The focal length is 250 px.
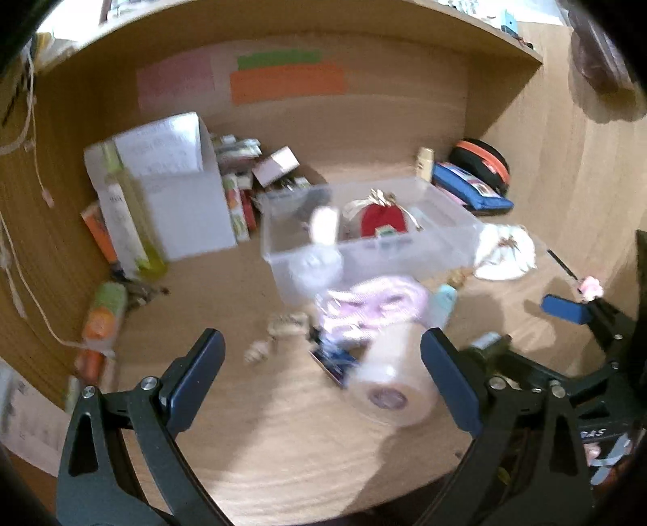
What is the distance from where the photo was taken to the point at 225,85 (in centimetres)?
32.8

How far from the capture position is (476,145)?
41.3 cm

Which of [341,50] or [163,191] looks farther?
[341,50]

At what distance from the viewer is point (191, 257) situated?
36.4 cm

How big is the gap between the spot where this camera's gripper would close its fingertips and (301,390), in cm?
10.4

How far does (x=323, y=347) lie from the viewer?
223 millimetres

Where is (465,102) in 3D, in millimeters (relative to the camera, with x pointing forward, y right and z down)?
(438, 345, -388)

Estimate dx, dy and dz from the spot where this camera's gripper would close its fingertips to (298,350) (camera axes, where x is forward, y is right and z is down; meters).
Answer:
(0.100, -0.024, 0.051)

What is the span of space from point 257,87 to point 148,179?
0.242 metres

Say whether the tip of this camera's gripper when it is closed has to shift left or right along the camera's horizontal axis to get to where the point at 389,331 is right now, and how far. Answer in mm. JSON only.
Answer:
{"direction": "right", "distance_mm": 50}

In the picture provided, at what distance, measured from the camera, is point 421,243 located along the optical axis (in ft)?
0.847

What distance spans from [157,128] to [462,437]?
0.444 meters

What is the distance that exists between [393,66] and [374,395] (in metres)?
0.542

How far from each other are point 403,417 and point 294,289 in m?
0.168

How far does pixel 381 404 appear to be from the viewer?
0.509 ft

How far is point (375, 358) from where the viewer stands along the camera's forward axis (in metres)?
0.152

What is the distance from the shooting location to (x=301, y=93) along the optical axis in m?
0.376

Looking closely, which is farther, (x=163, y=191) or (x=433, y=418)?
(x=163, y=191)

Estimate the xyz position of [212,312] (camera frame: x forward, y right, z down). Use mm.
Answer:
(272, -132, 60)

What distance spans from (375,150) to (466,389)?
501 mm

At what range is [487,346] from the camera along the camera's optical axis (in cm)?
15.9

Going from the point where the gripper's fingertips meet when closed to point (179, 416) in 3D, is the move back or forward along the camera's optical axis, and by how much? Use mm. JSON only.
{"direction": "back", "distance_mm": 72}

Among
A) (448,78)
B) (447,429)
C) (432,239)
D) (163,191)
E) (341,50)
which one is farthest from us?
(448,78)

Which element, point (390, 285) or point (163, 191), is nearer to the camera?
point (390, 285)

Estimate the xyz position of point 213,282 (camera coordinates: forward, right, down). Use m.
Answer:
(0.314, -0.150, 0.027)

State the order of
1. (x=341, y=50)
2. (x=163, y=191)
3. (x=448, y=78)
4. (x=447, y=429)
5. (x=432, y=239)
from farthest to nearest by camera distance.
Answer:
(x=448, y=78)
(x=341, y=50)
(x=163, y=191)
(x=432, y=239)
(x=447, y=429)

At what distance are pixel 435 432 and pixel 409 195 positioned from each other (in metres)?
0.353
